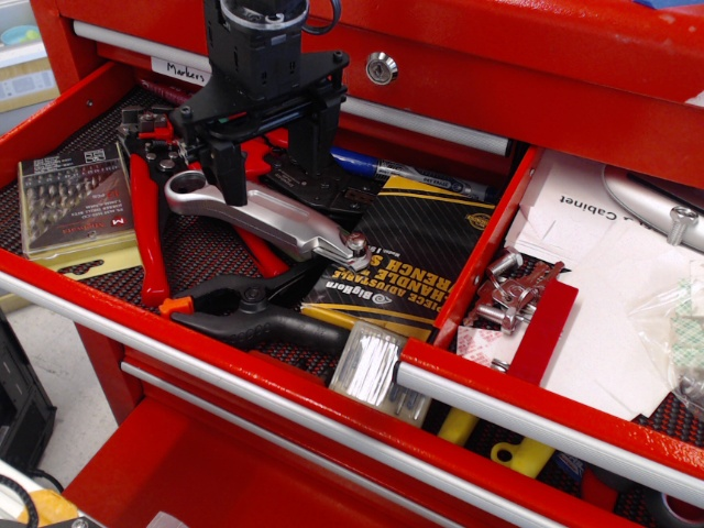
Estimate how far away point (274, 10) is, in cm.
29.0
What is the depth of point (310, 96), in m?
0.367
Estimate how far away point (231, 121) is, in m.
0.348
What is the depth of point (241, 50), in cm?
31.2
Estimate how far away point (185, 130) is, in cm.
32.4
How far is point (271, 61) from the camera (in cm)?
31.5
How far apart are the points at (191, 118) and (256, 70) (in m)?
0.039
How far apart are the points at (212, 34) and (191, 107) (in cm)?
3.9
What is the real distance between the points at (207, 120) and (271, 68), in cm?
3.9
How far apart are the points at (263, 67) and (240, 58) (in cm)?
1.2
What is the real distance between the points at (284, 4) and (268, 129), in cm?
7.9
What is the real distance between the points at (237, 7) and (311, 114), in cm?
8.4
